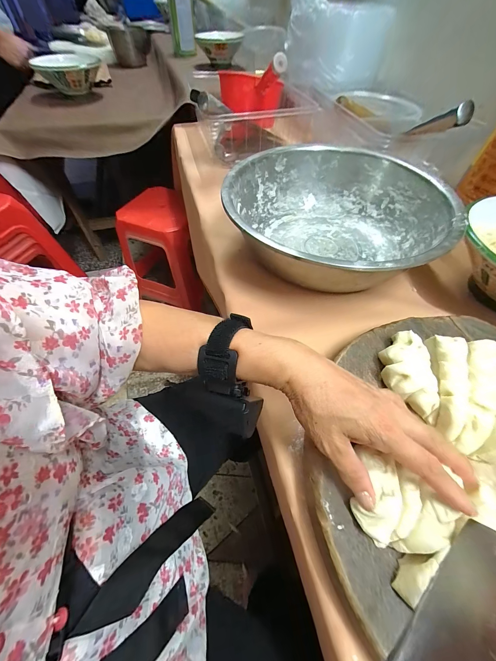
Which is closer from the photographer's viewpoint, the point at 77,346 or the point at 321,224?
the point at 77,346

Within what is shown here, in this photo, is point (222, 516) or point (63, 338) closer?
point (63, 338)

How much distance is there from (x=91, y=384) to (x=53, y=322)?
5.6 cm

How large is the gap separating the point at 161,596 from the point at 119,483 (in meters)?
0.105

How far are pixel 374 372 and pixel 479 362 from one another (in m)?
0.093

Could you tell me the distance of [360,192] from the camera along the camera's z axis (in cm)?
49.8

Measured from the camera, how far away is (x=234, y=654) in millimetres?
304

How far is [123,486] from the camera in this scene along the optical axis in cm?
25.2

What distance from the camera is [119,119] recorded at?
0.837 meters

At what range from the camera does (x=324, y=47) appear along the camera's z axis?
2.231 feet

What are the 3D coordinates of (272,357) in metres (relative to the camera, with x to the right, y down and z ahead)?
(0.020, 0.022, 0.205)

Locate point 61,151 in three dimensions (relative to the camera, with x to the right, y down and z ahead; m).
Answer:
(-0.602, -0.579, 0.811)

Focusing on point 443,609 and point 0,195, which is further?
point 0,195

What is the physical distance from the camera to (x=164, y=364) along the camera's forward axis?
0.234 metres

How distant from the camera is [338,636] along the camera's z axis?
18.9 cm

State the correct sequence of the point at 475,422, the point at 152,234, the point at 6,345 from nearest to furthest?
the point at 6,345
the point at 475,422
the point at 152,234

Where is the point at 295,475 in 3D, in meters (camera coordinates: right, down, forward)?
(0.048, 0.146, 0.253)

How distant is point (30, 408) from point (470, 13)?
93.0 centimetres

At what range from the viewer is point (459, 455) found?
19.2 cm

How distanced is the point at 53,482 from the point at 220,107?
68.3 centimetres

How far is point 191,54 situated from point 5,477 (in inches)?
60.79

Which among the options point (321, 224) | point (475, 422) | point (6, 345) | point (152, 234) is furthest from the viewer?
point (152, 234)

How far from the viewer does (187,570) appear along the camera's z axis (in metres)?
0.272
